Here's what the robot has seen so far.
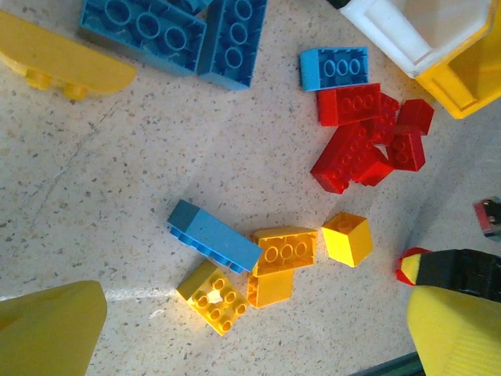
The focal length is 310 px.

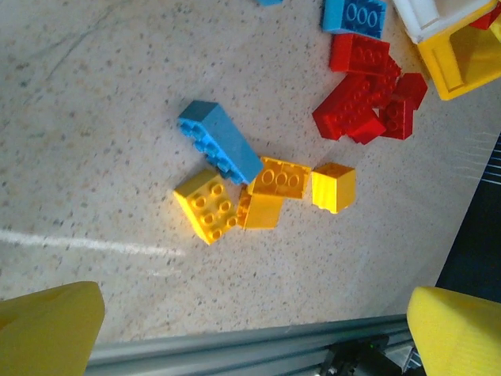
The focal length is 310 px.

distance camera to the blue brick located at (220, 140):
204 millimetres
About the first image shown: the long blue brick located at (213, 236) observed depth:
199 millimetres
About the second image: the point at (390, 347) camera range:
641 millimetres
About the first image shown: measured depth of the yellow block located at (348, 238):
281 millimetres
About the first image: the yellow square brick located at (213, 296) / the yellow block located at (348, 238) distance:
136 millimetres
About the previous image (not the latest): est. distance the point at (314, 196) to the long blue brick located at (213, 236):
128 millimetres
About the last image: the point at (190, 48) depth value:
206 millimetres
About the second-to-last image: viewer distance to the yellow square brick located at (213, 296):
220 millimetres
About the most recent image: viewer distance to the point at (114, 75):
183 millimetres
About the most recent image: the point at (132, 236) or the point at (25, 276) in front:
The point at (25, 276)
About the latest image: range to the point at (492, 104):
609 millimetres
